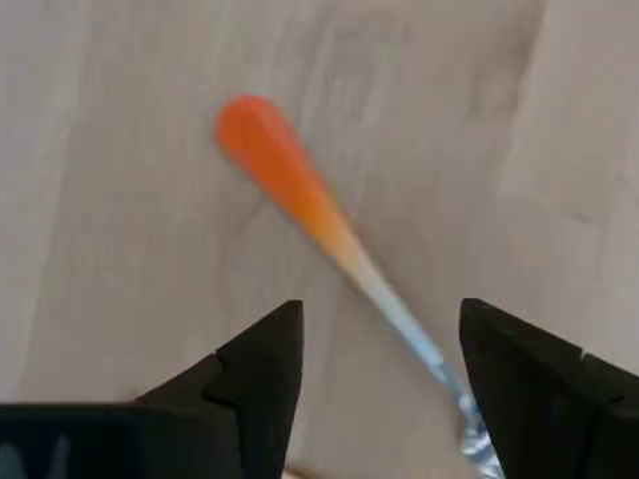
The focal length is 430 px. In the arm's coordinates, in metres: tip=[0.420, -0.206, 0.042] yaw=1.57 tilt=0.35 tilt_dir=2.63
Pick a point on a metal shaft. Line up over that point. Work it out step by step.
Metal shaft: at (406, 338)
Going straight down, the gripper lands at: (347, 288)
Gap right in the picture ≈ 0.022 m
Gap up in the picture ≈ -0.019 m
Picture right, in the arm's axes = (cos(yaw), sin(yaw)) = (cos(1.57), sin(1.57)) = (0.001, 1.000)
Picture up, in the arm's axes = (-sin(yaw), cos(yaw)) = (-1.000, 0.001)
Move = gap right · picture right + gap up · picture up = 0.022 · (0.001, 1.000) + (-0.019) · (-1.000, 0.001) = (0.019, 0.022) m
Target = tip + move = (0.420, -0.206) + (0.019, 0.022) = (0.439, -0.184) m
Distance to move = √(0.019² + 0.022²) = 0.029 m
Already lined up (within 0.02 m)? 0.029 ≥ 0.02, so no
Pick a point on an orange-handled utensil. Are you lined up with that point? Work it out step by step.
Orange-handled utensil: at (297, 180)
Going straight down, the gripper lands at: (347, 288)
Gap right in the picture ≈ -0.018 m
Gap up in the picture ≈ 0.037 m
Picture right, in the arm's axes = (cos(yaw), sin(yaw)) = (cos(1.57), sin(1.57)) = (0.001, 1.000)
Picture up, in the arm's axes = (-sin(yaw), cos(yaw)) = (-1.000, 0.001)
Move = gap right · picture right + gap up · picture up = -0.018 · (0.001, 1.000) + 0.037 · (-1.000, 0.001) = (-0.037, -0.018) m
Target = tip + move = (0.420, -0.206) + (-0.037, -0.018) = (0.383, -0.224) m
Distance to move = √((-0.037)² + (-0.018)²) = 0.041 m
Lined up (within 0.02 m)? 0.041 ≥ 0.02, so no
